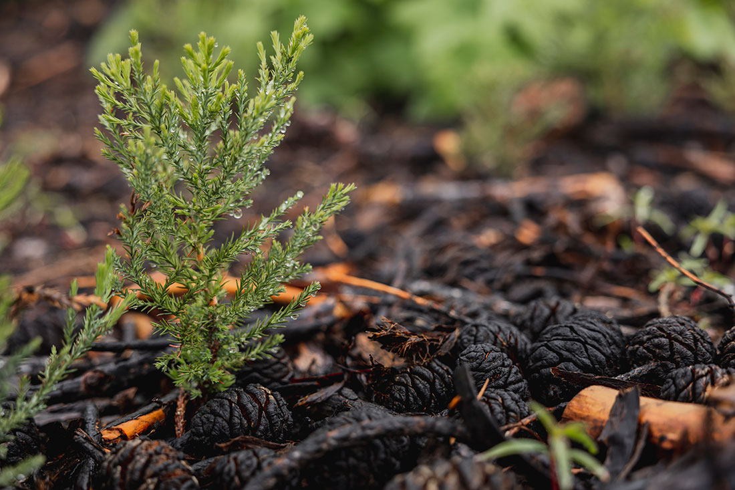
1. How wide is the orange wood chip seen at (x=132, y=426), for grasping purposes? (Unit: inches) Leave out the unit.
0.3
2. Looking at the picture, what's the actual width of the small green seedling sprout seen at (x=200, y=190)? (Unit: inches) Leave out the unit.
4.2
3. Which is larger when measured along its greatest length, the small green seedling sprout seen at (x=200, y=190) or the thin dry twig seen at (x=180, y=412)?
small green seedling sprout
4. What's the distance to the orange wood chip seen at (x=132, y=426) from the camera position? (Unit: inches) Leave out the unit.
14.0
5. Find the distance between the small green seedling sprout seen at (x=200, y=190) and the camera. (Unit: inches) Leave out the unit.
12.8
